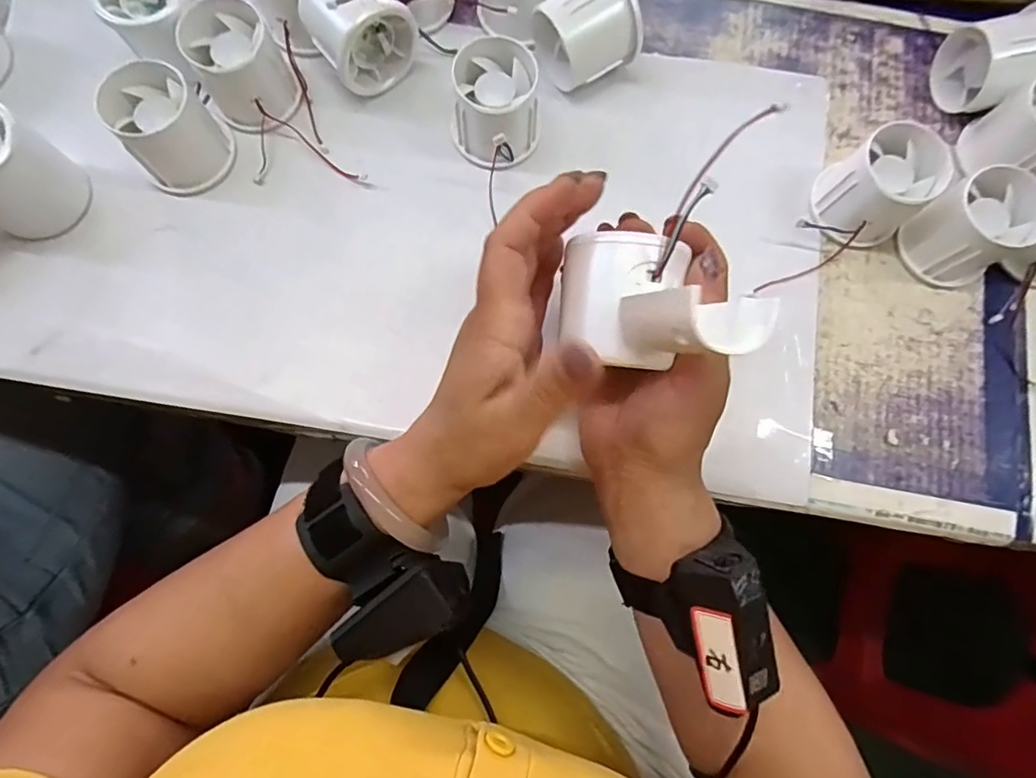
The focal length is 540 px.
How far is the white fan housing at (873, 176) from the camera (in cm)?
33.0
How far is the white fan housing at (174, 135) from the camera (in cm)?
32.8
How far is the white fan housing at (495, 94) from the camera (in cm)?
33.8
